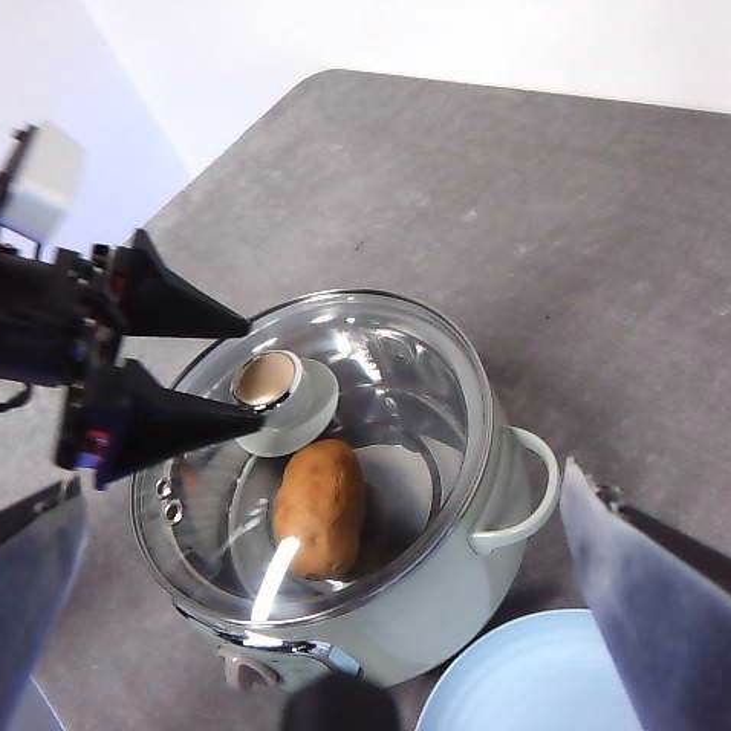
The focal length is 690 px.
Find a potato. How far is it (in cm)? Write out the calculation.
Location: (318, 510)
Edges: (272, 509), (366, 509)
Apparent size = 366 - 272 = 94 px
Actual size ≈ 6.1 cm
Distance = focal length · actual size / apparent size = 690 · 6.1 / 94 = 44.8 cm
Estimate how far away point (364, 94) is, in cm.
93.3
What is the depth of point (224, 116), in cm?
135.6
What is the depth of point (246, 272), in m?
0.780
